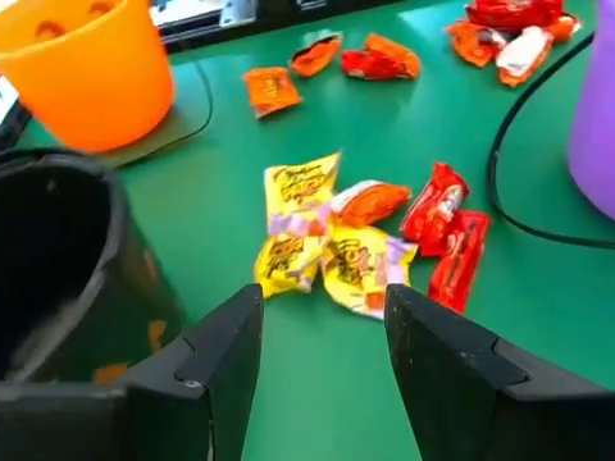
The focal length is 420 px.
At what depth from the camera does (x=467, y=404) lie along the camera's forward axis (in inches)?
2.69

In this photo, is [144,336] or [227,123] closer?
[144,336]

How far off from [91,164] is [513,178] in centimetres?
30.5

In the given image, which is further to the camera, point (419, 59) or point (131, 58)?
point (419, 59)

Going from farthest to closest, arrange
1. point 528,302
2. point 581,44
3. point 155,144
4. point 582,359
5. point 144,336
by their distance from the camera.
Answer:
point 155,144
point 581,44
point 528,302
point 582,359
point 144,336

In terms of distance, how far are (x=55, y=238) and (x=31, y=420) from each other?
28.6cm

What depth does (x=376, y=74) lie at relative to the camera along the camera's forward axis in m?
0.447

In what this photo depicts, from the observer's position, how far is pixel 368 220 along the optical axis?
1.012ft

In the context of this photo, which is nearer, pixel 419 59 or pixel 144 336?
pixel 144 336

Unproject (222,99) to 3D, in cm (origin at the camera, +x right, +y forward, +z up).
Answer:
(-10.0, 48.0, 15.4)

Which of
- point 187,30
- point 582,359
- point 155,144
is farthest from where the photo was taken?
point 187,30

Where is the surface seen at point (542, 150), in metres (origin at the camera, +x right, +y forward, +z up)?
(0.192, 0.355, 0.066)

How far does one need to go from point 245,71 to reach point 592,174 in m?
0.384

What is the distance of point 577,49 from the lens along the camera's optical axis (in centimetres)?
32.8

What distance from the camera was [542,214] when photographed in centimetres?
31.4

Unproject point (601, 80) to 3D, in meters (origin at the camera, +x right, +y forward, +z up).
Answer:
(0.167, 0.251, 0.086)

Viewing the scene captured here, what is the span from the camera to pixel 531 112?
38.7 cm

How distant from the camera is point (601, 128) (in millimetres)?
262

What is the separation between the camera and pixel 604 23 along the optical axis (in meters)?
0.237

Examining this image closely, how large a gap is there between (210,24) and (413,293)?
60.2 cm

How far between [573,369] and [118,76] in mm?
424

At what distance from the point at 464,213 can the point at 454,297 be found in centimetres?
7.0

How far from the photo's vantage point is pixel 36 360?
153 mm
